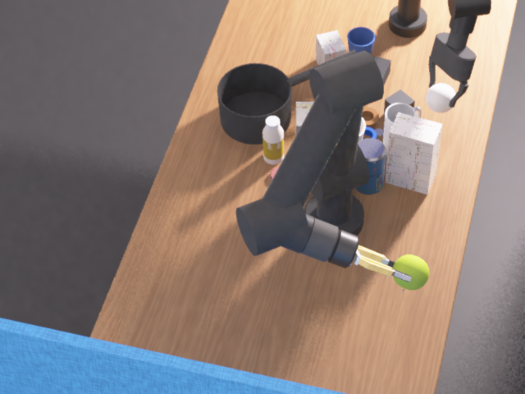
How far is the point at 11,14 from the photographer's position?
4184 mm

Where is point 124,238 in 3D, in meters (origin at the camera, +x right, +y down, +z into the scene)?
(-0.389, 0.117, 3.593)

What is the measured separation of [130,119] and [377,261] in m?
1.572

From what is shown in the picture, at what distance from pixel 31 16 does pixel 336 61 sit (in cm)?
204.0

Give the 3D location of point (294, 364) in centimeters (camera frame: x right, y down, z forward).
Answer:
(6.5, 33.3, 254.8)

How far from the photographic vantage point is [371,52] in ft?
9.948

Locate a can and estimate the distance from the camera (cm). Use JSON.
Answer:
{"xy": [374, 164], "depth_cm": 273.1}

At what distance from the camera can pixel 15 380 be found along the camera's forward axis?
2056mm

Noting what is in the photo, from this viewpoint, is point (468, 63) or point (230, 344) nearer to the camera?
point (230, 344)

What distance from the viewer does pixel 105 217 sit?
143.33 inches

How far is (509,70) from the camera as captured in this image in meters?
3.968

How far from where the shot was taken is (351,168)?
8.494 feet

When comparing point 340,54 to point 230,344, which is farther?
point 340,54

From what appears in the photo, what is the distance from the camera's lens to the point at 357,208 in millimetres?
2748

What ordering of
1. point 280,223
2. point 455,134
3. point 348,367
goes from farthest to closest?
point 455,134 → point 348,367 → point 280,223

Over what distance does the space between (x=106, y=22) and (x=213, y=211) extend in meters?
1.531

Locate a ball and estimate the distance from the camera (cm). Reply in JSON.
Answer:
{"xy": [440, 98], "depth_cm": 284.3}

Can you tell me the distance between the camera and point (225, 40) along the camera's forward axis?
123.31 inches

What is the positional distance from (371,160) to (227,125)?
372 millimetres
